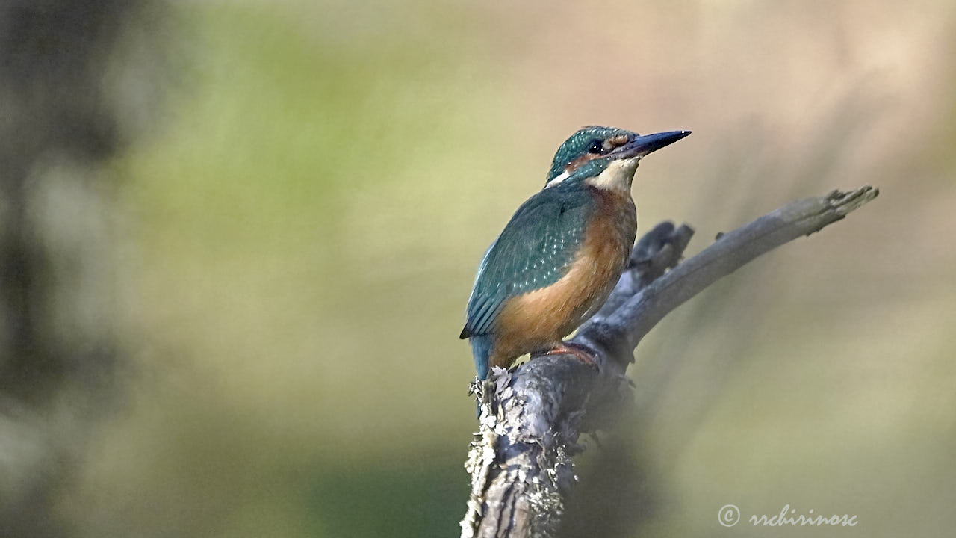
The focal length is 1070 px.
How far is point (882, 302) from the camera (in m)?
0.510
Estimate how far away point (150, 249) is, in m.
0.596
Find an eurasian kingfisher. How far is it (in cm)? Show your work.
Pixel: (559, 249)
Endpoints: (479, 377), (634, 132)
Size in pixels = sqrt((634 - 479)^2 + (377 - 132)^2) = 290 px
True size ≈ 13.2 cm
Depth = focal length * true size / size in pixels = 1070 * 13.2 / 290 = 48.7 cm
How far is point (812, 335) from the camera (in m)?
0.517
